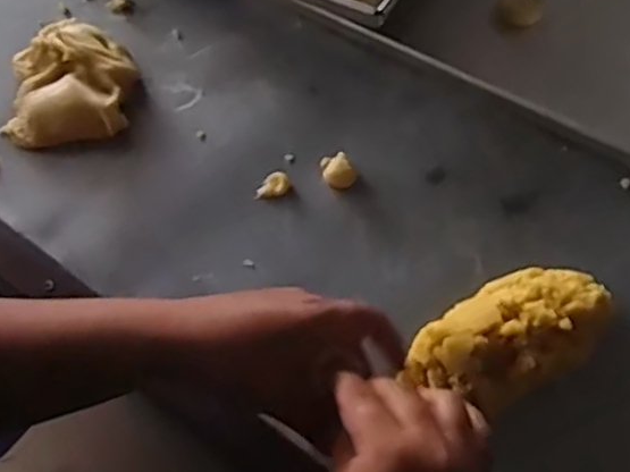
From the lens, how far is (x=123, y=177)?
62.9 centimetres

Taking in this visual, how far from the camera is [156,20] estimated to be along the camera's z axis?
0.703m

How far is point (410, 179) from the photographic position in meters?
0.626

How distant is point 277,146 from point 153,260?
0.146m

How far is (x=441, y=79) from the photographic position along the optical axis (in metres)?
0.658

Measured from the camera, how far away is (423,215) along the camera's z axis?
0.614 meters

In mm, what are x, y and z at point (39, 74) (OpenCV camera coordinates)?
(-248, -146, 646)

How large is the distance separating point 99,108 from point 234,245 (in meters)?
0.171

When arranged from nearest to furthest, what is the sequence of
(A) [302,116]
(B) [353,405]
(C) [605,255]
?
(B) [353,405]
(C) [605,255]
(A) [302,116]

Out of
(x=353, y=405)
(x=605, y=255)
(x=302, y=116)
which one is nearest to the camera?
(x=353, y=405)

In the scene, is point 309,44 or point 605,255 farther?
point 309,44

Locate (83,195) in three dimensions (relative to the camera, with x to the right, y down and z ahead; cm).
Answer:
(-19.6, -3.5, 62.0)

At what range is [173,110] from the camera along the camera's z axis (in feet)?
2.163

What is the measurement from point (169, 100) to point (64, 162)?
10.8 centimetres

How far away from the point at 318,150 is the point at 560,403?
10.91 inches

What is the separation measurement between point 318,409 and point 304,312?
65 millimetres

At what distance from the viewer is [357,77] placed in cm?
66.4

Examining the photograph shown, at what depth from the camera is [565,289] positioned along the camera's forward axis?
1.789ft

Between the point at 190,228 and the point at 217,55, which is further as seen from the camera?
the point at 217,55

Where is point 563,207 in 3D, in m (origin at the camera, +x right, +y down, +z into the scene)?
(0.203, -0.025, 0.607)

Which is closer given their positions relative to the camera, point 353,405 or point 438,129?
point 353,405

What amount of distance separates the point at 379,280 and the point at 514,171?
151mm

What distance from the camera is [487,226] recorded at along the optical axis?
0.604 metres
